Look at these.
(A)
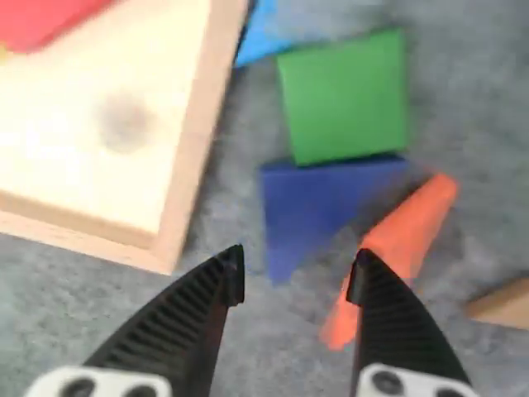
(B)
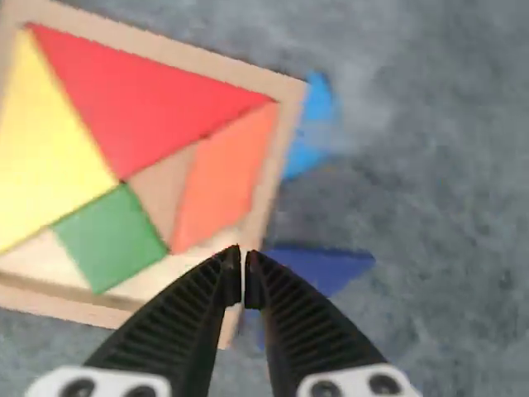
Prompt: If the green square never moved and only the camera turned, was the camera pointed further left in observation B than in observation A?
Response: no

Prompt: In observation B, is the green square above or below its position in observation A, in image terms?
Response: below

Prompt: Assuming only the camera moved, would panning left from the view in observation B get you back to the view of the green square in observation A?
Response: yes

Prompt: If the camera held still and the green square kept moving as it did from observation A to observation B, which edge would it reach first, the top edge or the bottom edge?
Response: the bottom edge

